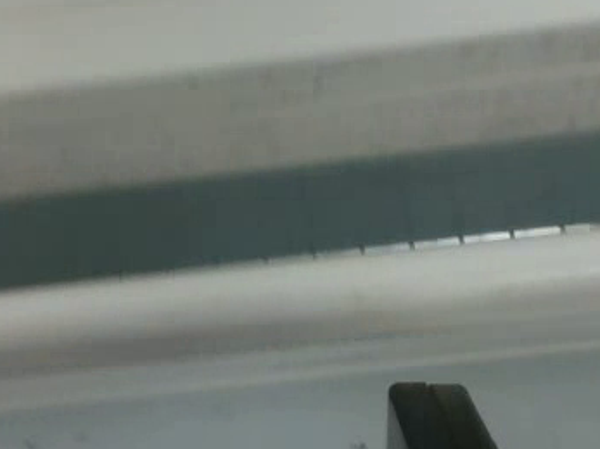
Of pixel (485, 396) and pixel (414, 121), the one farther from the camera is pixel (485, 396).
Depth-wise, of pixel (267, 436) and pixel (156, 56), the nearer is pixel (156, 56).
Between pixel (95, 427) and pixel (291, 38), the object deeper in the scene is pixel (95, 427).
Pixel (199, 299) appears at a camera distance of 24.3 centimetres.
The segment joining pixel (291, 38) and pixel (95, 427) has a length of 34.1 centimetres.
